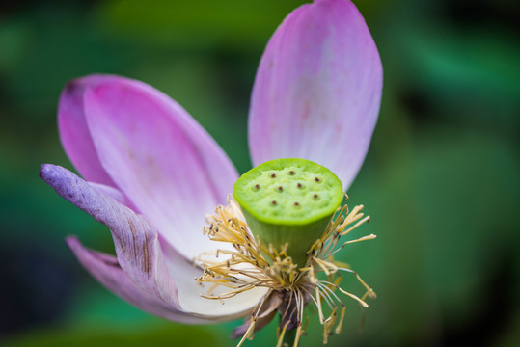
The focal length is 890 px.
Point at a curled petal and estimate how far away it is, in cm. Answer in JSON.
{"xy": [159, 158], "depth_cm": 30.4}
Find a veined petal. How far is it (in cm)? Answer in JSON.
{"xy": [142, 260], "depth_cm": 24.1}
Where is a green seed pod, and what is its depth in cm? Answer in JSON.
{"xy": [288, 203], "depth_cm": 25.6}
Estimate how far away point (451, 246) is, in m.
0.404
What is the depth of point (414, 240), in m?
0.385
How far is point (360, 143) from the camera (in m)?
0.290
